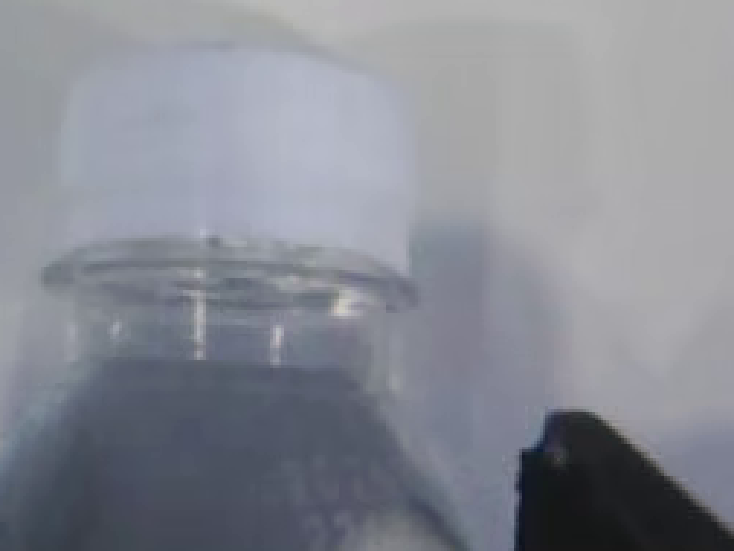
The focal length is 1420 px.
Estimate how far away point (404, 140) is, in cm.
15.1
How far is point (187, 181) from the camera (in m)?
0.113
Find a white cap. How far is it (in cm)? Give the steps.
Position in the image: (190, 140)
Endpoints: (232, 240), (247, 46)
Size in the image = sqrt((247 - 232)^2 + (240 - 46)^2) = 195 px
Physical size: about 1.6 cm
Distance from the camera = focal length * physical size / size in the image = 1420 * 1.6 / 195 = 11.7 cm
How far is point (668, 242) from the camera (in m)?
0.151
